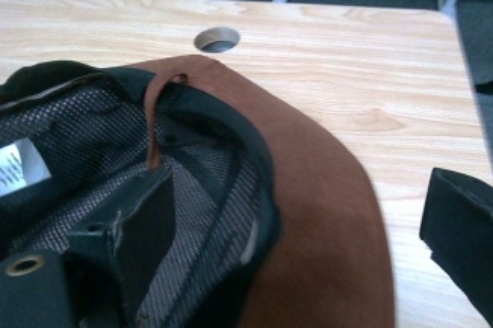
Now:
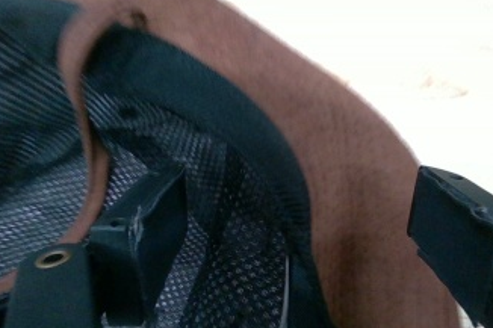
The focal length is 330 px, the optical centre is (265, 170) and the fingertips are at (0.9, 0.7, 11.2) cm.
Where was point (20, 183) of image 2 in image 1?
[98, 183]
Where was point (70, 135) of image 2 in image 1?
[132, 153]
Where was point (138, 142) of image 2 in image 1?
[180, 154]
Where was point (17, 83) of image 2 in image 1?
[111, 117]
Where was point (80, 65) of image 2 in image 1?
[156, 100]
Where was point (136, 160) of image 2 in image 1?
[178, 165]
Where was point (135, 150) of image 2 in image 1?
[179, 158]
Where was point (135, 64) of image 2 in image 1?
[181, 100]
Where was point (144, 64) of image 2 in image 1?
[186, 100]
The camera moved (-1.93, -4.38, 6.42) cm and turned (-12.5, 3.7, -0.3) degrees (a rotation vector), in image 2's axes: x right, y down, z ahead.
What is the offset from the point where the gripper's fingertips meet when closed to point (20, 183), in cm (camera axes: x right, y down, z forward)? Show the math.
Match in image 1: (98, 183)
Lens distortion: small
Without the rotation = (98, 183) rotated by (12.5, -3.7, 0.3) degrees = (67, 108)
Disparity in y = 108 - 183 = -75 px
Pixels from centre = 108 - 170 = -62 px
Depth = (focal length × move down - pixels from centre × move ahead) / disparity = (330 × (-4.38) - (-62) × 6.42) / (-75) = (-1445.4 - (-398.04)) / (-75) = -1047.36 / (-75) = 14.0 cm
Right of the camera = (x - centre x) × depth / focal length = (20 - 265) × 14.0 / 330 = -10.4 cm
Down from the camera = (y - centre y) × depth / focal length = (183 - 170) × 14.0 / 330 = 0.6 cm
Offset = (right, down, depth) - fingertips = (-10.4, 0.6, 14.0) - (0.9, 0.7, 11.2) = (-11.3, -0.1, 2.8) cm
Would the fingertips close on that exact spot? no
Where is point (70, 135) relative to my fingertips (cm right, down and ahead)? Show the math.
Match in image 1: (132, 153)
Lens distortion: small
Without the rotation = (132, 153) rotated by (12.5, -3.7, 0.3) degrees = (101, 76)
Disparity in y = 76 - 135 = -59 px
Pixels from centre = 76 - 170 = -94 px
Depth = (focal length × move down - pixels from centre × move ahead) / disparity = (330 × (-4.38) - (-94) × 6.42) / (-59) = (-1445.4 - (-603.48)) / (-59) = -841.92 / (-59) = 14.3 cm
Right of the camera = (x - centre x) × depth / focal length = (70 - 265) × 14.3 / 330 = -8.4 cm
Down from the camera = (y - centre y) × depth / focal length = (135 - 170) × 14.3 / 330 = -1.5 cm
Offset = (right, down, depth) - fingertips = (-8.4, -1.5, 14.3) - (0.9, 0.7, 11.2) = (-9.3, -2.2, 3.1) cm
Would the fingertips close on that exact spot? no
